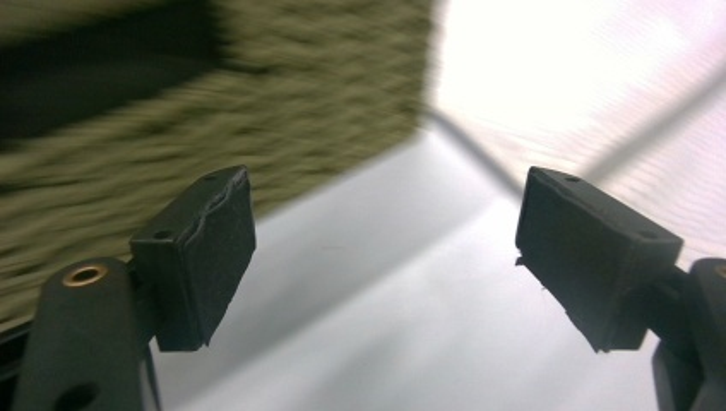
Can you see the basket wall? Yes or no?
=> yes
